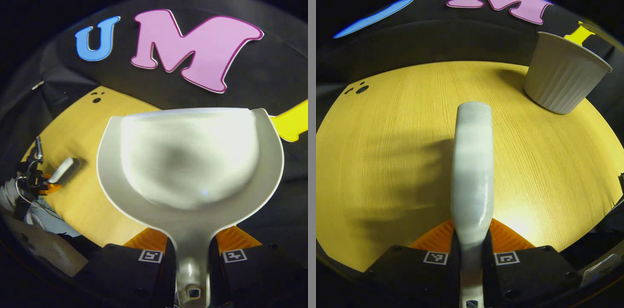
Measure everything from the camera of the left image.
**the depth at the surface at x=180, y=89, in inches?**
15.5 inches.

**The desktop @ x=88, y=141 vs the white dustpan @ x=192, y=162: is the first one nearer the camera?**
No.

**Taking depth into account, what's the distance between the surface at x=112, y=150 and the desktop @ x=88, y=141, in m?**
0.465 meters.

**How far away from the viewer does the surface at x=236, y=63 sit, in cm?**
20.3 centimeters.

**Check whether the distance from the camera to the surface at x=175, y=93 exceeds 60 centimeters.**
No.

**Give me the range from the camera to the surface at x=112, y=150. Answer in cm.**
17.2 centimeters.

